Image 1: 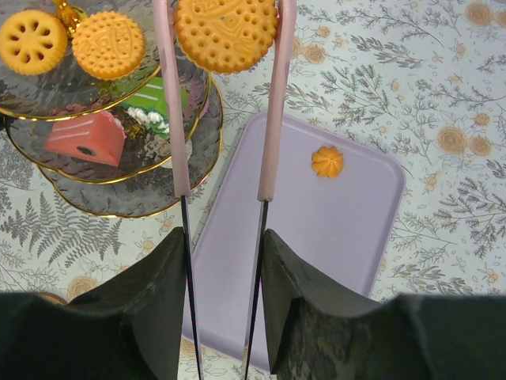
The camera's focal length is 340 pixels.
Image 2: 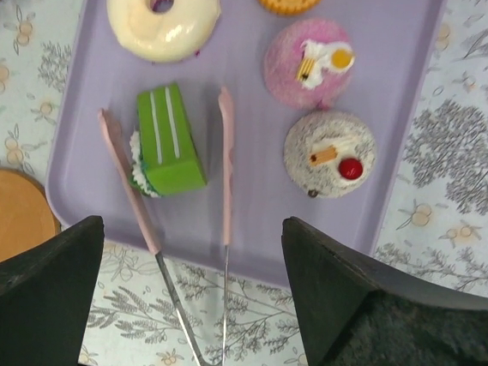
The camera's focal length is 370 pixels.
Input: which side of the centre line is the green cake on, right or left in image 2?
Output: left
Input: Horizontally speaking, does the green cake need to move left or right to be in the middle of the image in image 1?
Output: right
